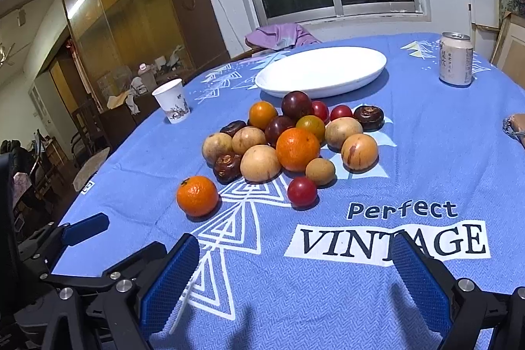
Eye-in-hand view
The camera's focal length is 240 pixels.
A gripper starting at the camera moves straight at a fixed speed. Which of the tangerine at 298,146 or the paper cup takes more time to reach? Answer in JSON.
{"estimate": "the paper cup"}
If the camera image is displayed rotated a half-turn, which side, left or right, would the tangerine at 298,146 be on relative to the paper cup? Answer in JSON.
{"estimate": "left"}
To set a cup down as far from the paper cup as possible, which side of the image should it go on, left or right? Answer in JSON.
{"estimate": "right"}
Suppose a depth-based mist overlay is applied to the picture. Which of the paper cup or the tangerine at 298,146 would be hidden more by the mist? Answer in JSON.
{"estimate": "the paper cup"}
